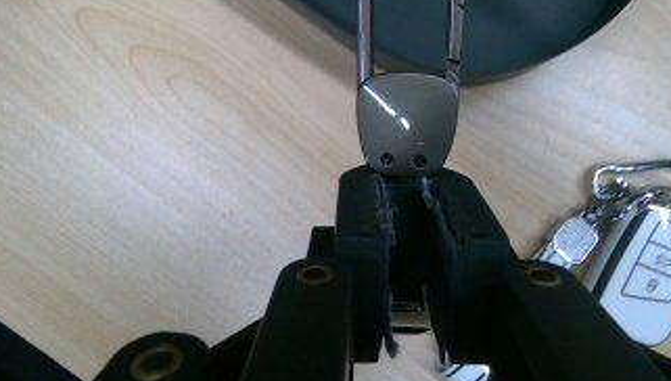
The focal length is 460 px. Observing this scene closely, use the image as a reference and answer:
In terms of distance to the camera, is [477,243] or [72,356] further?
[72,356]

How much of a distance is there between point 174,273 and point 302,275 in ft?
0.504

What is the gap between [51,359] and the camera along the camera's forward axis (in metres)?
0.222

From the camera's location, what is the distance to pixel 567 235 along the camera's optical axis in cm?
18.6

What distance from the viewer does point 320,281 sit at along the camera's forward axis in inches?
2.85

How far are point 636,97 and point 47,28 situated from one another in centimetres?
26.3

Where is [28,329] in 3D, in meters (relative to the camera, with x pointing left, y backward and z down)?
(0.141, -0.218, 0.064)

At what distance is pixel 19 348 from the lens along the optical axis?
223mm

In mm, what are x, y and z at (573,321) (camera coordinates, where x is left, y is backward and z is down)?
(-33, -61, 18)

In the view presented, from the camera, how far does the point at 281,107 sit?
0.665 feet

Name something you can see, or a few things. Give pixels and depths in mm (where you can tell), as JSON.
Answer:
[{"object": "black oval tray", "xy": [548, 1], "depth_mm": 187}, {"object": "white car key", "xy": [649, 269], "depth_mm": 174}, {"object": "grey metal key clip", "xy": [408, 116]}]

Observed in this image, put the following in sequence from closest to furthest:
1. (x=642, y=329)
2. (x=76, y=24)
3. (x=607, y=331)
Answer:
(x=607, y=331), (x=642, y=329), (x=76, y=24)

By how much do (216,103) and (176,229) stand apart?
59 millimetres

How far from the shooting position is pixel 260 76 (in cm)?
20.3

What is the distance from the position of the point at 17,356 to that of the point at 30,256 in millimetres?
50

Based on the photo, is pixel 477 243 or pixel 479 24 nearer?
pixel 477 243

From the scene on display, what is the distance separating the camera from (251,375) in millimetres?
54

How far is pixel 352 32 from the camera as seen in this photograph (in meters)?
0.196
